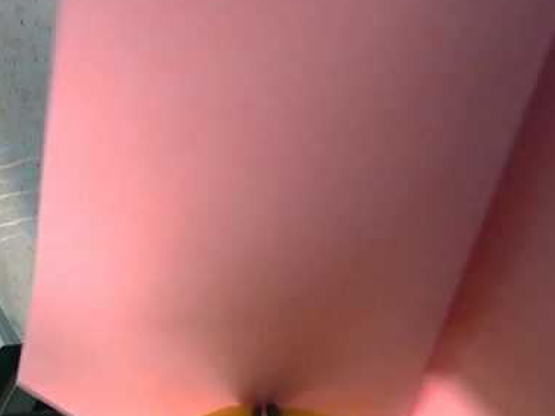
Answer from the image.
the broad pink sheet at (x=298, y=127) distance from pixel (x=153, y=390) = 2.2 inches
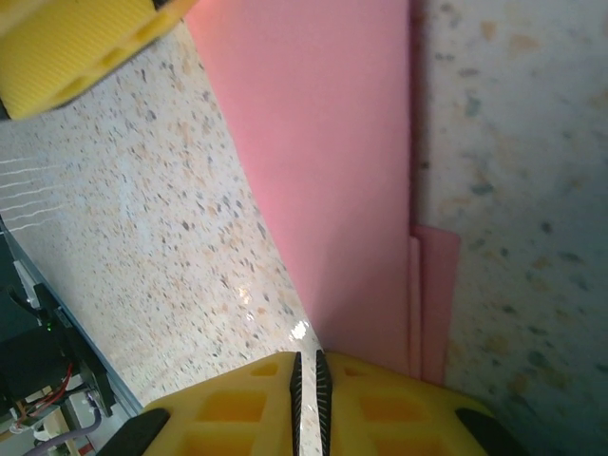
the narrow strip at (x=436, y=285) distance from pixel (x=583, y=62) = 1.5 inches
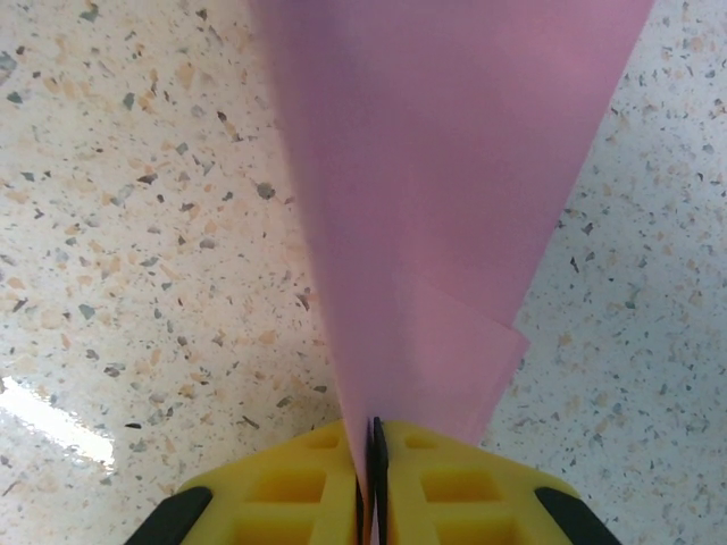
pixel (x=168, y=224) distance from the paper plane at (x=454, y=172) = 2.5 inches
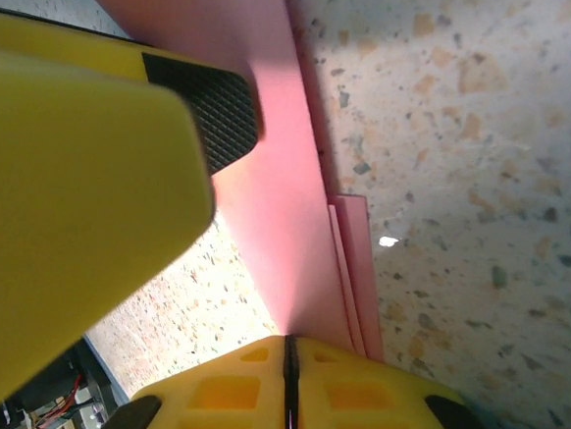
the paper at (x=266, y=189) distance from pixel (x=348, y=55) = 1.4 inches
